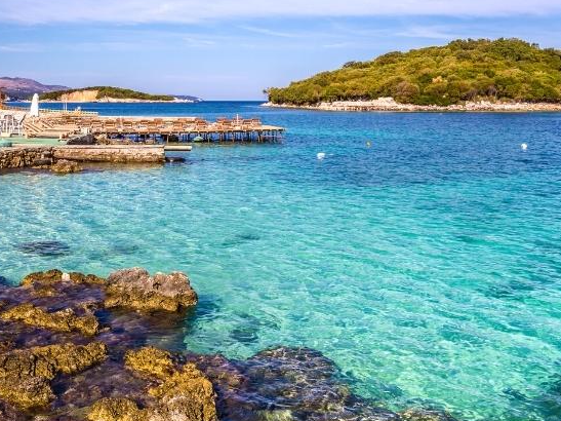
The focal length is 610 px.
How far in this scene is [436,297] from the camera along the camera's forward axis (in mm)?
11023

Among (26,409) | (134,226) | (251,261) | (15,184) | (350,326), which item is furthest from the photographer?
(15,184)

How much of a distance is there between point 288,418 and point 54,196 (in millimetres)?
15738

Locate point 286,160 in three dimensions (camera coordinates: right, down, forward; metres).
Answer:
(0.33, -2.86, 34.97)

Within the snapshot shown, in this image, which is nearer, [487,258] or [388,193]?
[487,258]

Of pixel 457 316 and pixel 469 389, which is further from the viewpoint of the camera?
pixel 457 316

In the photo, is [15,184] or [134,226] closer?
[134,226]

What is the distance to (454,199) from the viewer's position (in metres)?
21.6

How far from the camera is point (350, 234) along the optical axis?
51.8ft

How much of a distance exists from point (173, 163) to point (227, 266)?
19901 mm

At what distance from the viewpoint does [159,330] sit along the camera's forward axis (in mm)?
8997

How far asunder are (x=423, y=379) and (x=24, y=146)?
25.2m

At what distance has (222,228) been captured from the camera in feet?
52.6

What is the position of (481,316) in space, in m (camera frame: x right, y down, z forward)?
(3.25, 1.71, 10.15)

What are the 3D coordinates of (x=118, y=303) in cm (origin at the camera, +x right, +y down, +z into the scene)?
(-259, 148, 972)

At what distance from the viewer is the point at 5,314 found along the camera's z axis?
29.5ft

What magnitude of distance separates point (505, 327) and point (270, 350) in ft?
12.6

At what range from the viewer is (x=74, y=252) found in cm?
1334

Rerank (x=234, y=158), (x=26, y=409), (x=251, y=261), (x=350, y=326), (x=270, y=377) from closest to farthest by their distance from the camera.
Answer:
(x=26, y=409) < (x=270, y=377) < (x=350, y=326) < (x=251, y=261) < (x=234, y=158)

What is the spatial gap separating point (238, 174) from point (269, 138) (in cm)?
2144

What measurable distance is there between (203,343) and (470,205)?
1397 centimetres

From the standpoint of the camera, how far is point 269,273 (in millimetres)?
12126

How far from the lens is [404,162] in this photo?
114ft
